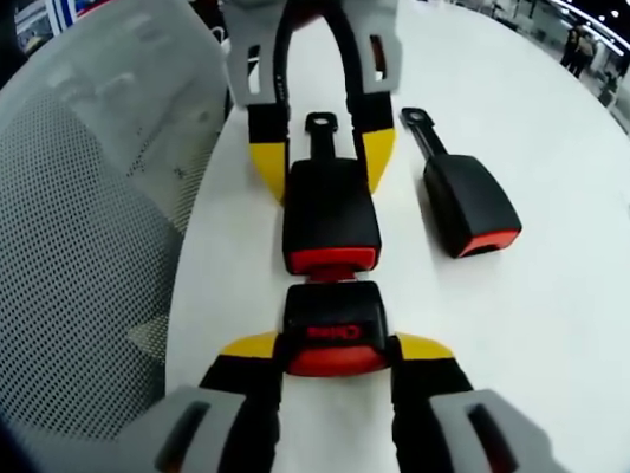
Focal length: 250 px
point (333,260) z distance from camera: 0.12 m
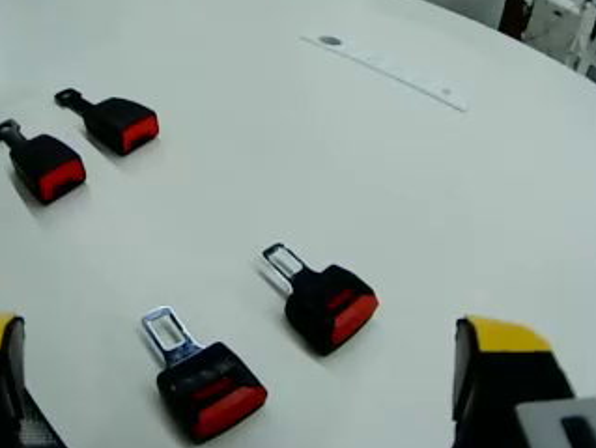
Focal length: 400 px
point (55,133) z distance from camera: 0.28 m
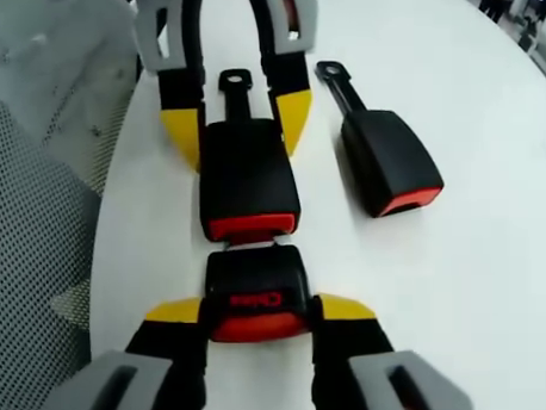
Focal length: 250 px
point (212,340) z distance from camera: 0.11 m
